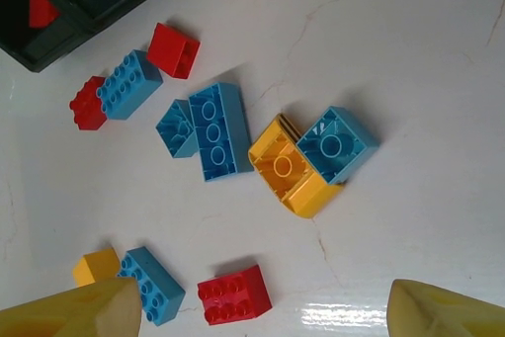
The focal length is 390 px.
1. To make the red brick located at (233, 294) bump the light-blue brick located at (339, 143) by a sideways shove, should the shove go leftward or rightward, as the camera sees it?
rightward
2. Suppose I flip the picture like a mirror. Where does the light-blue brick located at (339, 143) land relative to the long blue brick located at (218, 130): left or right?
left
